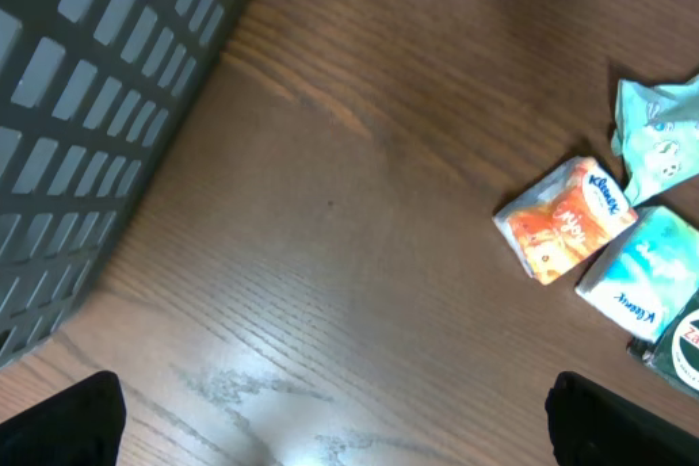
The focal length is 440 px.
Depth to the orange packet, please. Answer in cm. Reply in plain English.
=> It's 27.2 centimeters away.
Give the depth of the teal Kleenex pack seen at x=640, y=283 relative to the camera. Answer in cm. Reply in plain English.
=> Looks like 27.4 centimeters.
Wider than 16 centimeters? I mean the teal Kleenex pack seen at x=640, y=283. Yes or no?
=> no
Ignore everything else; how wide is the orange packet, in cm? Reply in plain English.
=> Roughly 7.4 centimeters.
